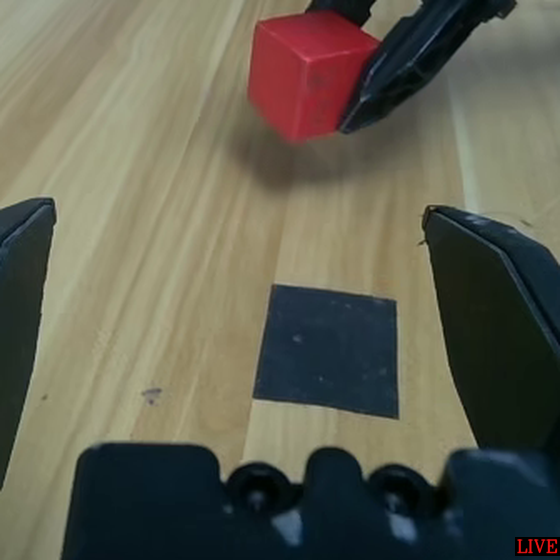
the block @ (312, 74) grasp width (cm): 5
